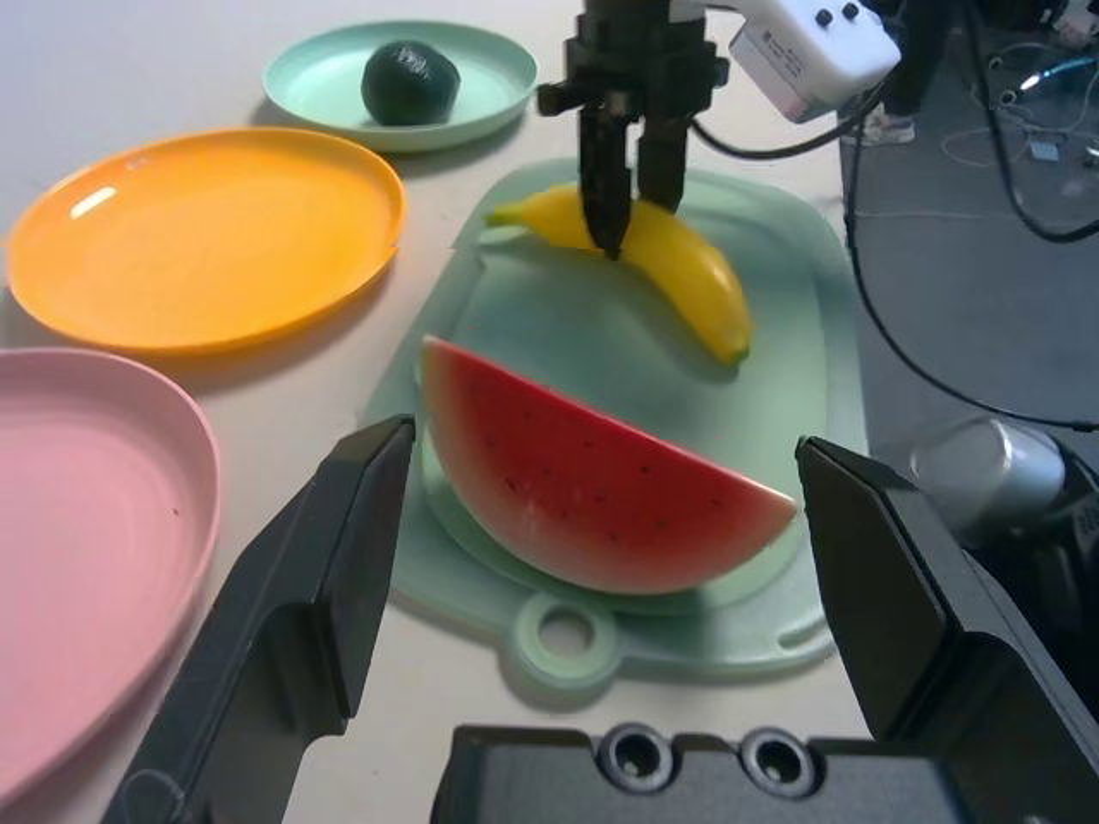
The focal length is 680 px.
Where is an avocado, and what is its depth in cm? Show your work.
Position in the image: (407, 81)
Opposite edges: (361, 83), (459, 83)
Size in the image = 459 - 361 = 98 px
Actual size: about 6.7 cm
Distance from the camera = focal length * actual size / size in the image = 680 * 6.7 / 98 = 46.5 cm
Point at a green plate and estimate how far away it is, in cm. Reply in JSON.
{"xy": [491, 78], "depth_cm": 53.1}
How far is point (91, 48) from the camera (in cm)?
55.8
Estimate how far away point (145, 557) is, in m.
0.250
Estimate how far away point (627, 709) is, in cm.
22.1
